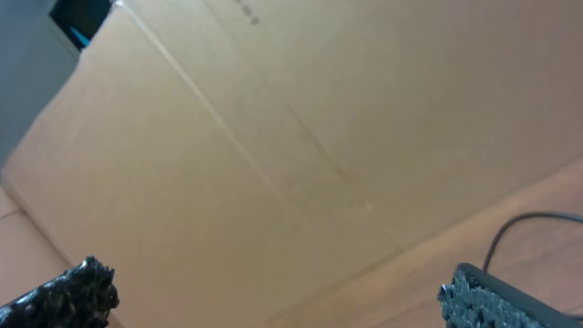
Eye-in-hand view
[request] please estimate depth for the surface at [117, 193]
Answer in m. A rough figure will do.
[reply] I'd say 0.86 m.
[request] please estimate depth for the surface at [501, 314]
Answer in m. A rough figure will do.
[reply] I'd say 0.08 m.
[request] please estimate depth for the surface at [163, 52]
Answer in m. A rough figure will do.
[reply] I'd say 0.70 m.
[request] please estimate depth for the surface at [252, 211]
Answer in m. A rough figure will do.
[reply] I'd say 0.76 m.
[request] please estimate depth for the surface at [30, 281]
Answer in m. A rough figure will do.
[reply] I'd say 0.97 m.
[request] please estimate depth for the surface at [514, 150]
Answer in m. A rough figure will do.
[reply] I'd say 0.57 m.
